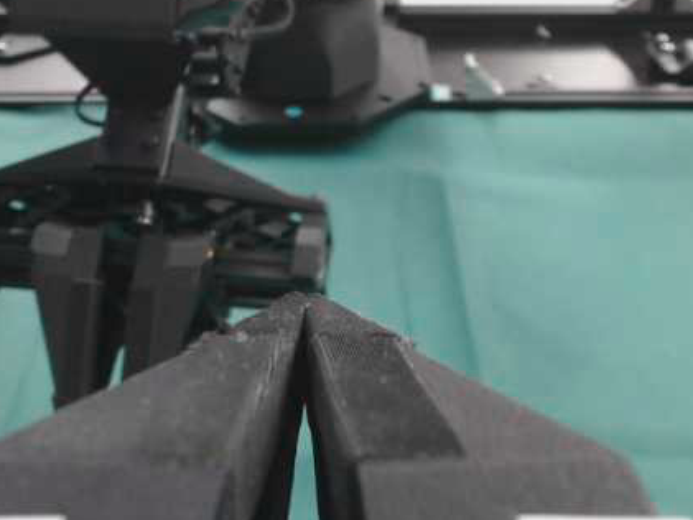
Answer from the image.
From the lens, the point at (x=13, y=325) is about 20.3 in away.
The segment joining the point at (x=13, y=325) and the point at (x=40, y=479) has a length of 19.0 in.
From the camera's viewpoint, the farther of the point at (x=40, y=479) and the point at (x=450, y=234) is the point at (x=450, y=234).
The point at (x=185, y=402) and the point at (x=590, y=0) sit about 34.6 in from each other.
Along the camera's viewing axis, the point at (x=590, y=0) is 35.3 in out.
Of the point at (x=185, y=402) and the point at (x=632, y=142), nearest the camera position is the point at (x=185, y=402).
